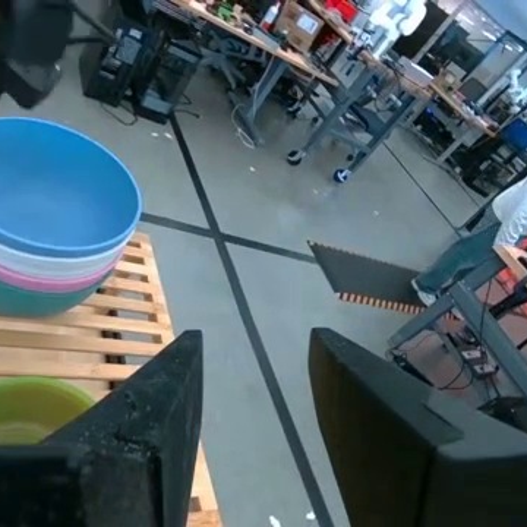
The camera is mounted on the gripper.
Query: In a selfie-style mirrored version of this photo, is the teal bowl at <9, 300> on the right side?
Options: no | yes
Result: yes
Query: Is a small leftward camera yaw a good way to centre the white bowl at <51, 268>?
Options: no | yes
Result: yes
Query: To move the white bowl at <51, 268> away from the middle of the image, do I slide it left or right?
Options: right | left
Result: left
